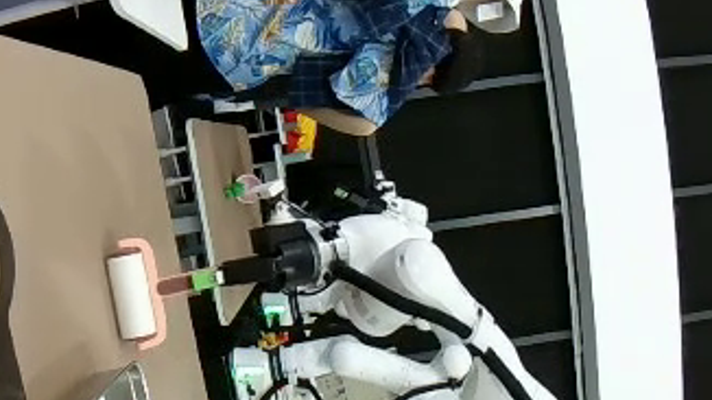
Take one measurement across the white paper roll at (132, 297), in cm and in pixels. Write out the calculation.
Real span ≈ 10.2 cm
Edges: (124, 254), (140, 338)
Span in pixels = √((140 − 124)² + (338 − 254)²) = 86 px
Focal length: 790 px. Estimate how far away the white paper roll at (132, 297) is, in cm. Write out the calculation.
Distance = focal length × real span / span in pixels = 790 × 10.2 / 86 = 93.7 cm
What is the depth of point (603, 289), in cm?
468.4
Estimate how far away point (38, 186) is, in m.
0.758
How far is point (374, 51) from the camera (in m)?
1.918
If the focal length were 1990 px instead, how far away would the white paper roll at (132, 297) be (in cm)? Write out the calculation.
Distance = focal length × real span / span in pixels = 1990 × 10.2 / 86 = 236.0 cm
